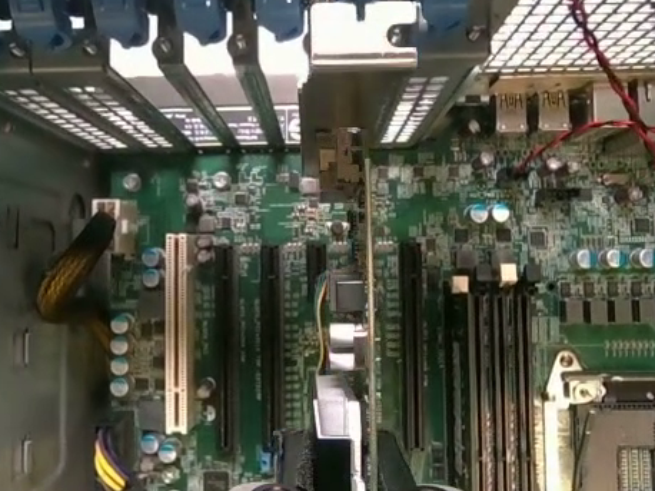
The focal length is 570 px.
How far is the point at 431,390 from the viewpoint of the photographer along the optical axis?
0.252 m

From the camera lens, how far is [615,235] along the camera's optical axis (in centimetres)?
25.6

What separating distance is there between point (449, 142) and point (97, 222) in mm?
155

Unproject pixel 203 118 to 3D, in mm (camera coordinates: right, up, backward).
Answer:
(-46, 47, -204)

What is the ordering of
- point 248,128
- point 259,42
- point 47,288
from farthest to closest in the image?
1. point 248,128
2. point 47,288
3. point 259,42

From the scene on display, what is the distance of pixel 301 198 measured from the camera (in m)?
0.257

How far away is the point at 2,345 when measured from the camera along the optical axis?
180mm

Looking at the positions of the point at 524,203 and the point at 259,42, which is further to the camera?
the point at 524,203

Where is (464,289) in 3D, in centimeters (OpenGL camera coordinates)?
(5.5, -1.8, -23.4)

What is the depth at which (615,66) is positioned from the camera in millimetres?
218

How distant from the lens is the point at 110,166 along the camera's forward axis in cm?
25.7

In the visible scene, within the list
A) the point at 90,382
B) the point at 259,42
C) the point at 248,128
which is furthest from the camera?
the point at 90,382

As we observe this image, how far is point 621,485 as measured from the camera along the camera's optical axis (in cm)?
25.0

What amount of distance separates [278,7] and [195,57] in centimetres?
3.0

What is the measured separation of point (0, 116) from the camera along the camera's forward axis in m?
0.180

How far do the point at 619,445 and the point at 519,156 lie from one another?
0.133 meters

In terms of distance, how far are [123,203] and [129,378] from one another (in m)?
0.078

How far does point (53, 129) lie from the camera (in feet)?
0.663

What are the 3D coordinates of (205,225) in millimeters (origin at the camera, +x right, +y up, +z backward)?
(-56, 9, -253)

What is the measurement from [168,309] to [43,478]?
79mm

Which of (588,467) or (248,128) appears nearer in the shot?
(248,128)

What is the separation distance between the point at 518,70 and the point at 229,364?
0.564ft

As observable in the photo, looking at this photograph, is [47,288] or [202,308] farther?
[202,308]
